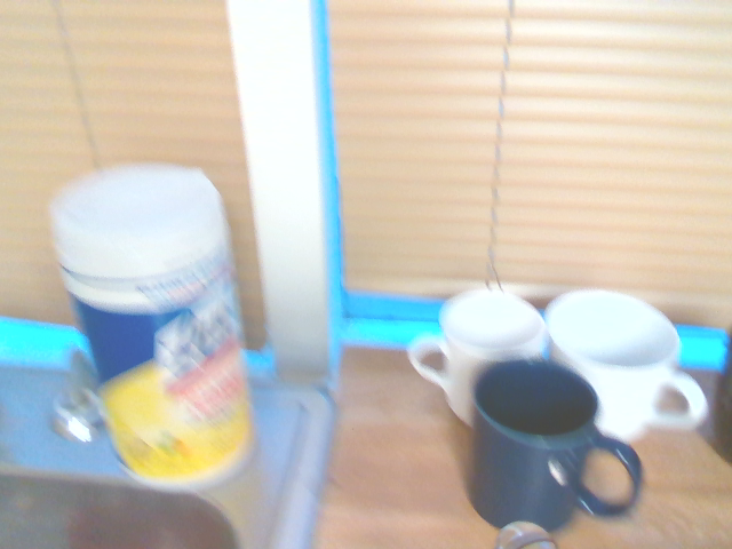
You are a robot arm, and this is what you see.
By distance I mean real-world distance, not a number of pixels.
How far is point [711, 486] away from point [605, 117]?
31.2cm

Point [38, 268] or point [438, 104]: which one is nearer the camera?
Point [438, 104]

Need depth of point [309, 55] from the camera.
56.5cm

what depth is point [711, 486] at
52.5cm

